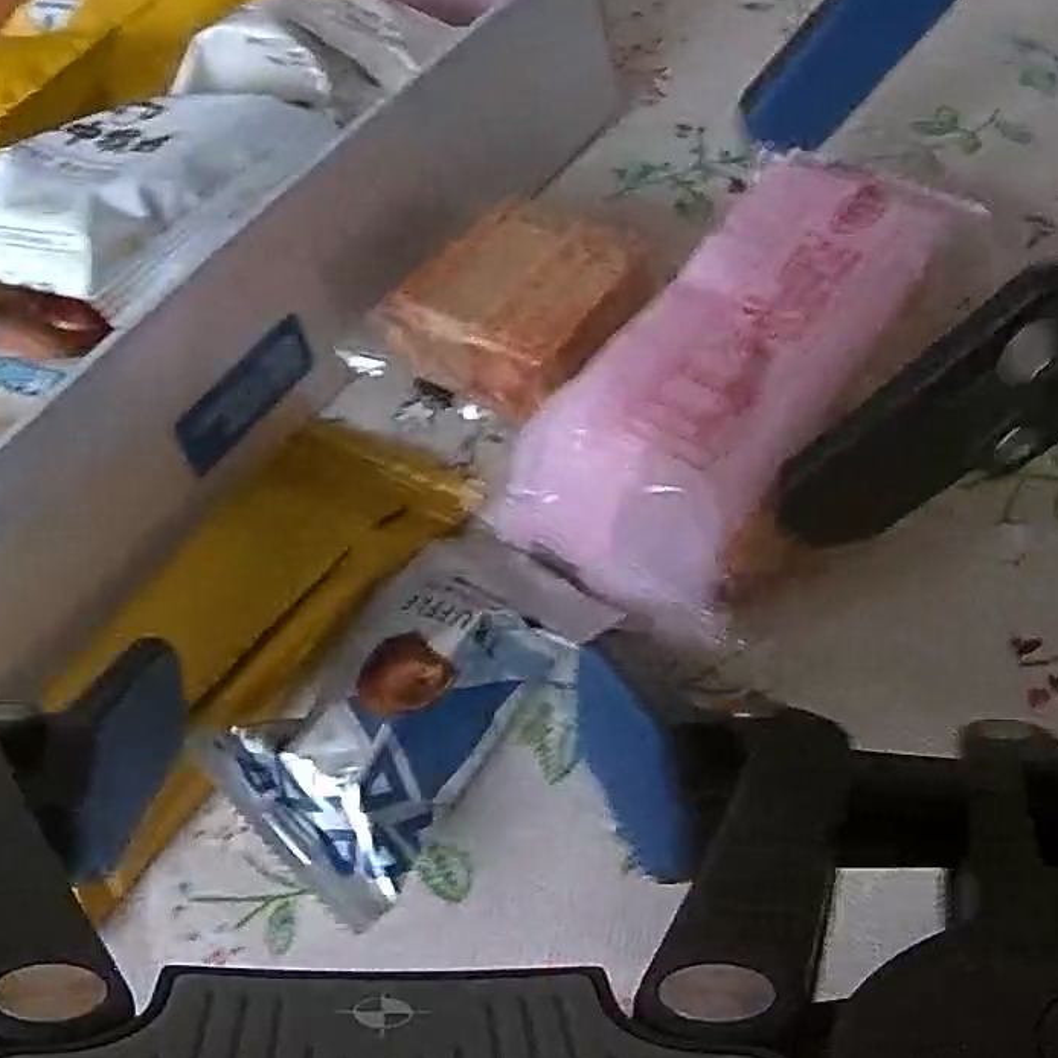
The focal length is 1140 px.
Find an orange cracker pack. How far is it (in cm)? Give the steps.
Location: (520, 293)
Edge pixels: (434, 382), (599, 217)
Size in pixels = sqrt((599 - 434)^2 + (382 - 217)^2) = 233 px
Physical size ≈ 4.3 cm
Depth = focal length * physical size / size in pixels = 1140 * 4.3 / 233 = 21.0 cm
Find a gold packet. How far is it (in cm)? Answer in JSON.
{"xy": [293, 570], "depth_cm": 18.1}
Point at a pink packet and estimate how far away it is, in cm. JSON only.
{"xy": [750, 372], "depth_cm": 16.1}
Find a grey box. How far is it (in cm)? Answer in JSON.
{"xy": [429, 186], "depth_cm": 21.7}
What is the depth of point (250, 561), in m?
0.185
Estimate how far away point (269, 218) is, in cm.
18.9
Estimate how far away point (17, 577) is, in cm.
17.3
